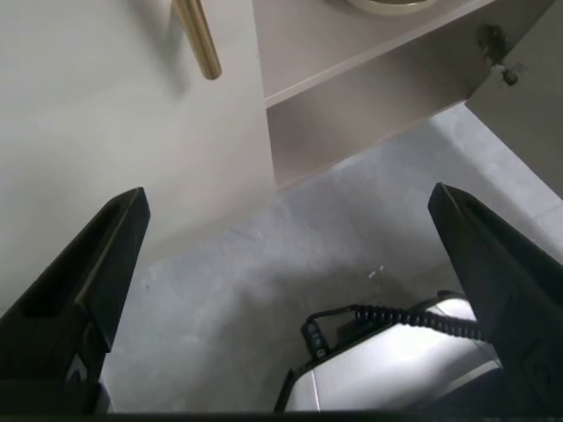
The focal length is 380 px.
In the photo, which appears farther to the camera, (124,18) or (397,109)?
(397,109)

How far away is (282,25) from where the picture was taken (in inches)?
14.84

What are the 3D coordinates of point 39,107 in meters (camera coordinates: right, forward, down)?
(-0.118, 0.180, -0.050)

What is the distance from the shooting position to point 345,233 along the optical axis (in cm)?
71.9

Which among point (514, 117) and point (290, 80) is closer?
point (290, 80)

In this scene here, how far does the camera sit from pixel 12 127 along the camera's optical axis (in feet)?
0.60

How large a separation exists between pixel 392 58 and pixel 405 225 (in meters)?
0.30

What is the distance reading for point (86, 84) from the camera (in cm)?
18.3

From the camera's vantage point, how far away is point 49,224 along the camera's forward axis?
0.30m

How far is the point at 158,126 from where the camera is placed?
0.809 feet

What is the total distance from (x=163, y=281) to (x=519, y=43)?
65.6 cm

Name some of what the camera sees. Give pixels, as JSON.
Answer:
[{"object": "brass handle", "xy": [196, 41]}]

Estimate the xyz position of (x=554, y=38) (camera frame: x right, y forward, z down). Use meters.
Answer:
(0.324, 0.471, -0.206)

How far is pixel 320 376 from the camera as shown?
1.523 ft

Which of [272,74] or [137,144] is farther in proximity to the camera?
[272,74]

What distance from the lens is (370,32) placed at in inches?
14.77

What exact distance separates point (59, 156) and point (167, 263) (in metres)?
0.51

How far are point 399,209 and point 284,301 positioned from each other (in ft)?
0.90
